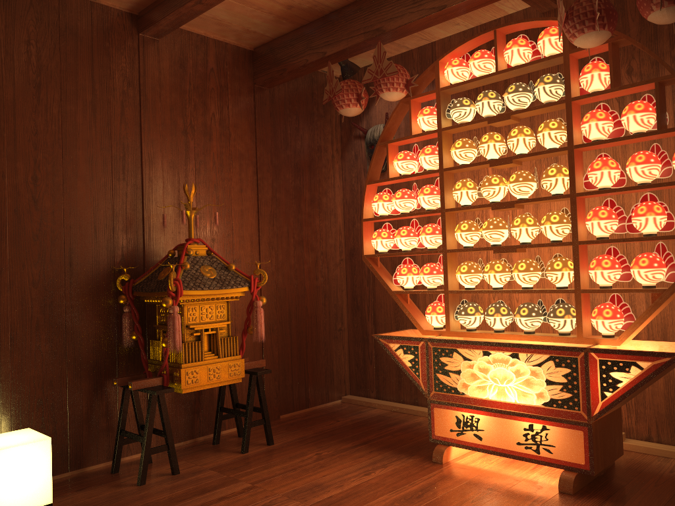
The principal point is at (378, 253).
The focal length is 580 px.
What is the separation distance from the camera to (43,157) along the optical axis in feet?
9.73

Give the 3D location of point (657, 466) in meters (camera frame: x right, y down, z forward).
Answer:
(1.33, 1.02, 2.78)

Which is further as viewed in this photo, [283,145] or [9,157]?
[283,145]

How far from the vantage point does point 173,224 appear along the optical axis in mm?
3480

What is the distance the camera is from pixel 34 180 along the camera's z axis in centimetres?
293

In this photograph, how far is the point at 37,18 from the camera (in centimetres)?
298

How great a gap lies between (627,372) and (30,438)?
8.37ft

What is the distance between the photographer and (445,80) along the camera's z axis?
3.21 meters

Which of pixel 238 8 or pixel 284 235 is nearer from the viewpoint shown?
pixel 238 8

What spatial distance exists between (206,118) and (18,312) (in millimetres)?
1569

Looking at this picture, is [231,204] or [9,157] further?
[231,204]

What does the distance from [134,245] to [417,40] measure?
2.25m

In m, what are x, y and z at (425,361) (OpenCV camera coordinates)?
(0.25, 0.57, 3.08)

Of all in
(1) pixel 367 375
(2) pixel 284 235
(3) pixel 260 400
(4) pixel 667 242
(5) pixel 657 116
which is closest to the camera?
(5) pixel 657 116

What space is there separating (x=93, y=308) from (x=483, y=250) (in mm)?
2088

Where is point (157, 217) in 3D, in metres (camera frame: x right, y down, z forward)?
(-1.29, -0.21, 3.40)

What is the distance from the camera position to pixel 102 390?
313cm

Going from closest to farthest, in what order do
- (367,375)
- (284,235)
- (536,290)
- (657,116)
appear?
(657,116)
(536,290)
(284,235)
(367,375)

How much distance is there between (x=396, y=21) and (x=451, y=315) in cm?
161

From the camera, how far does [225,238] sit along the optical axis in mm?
3743

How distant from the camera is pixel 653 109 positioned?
248 centimetres

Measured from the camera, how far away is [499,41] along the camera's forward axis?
296 cm

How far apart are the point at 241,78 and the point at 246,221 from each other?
960mm
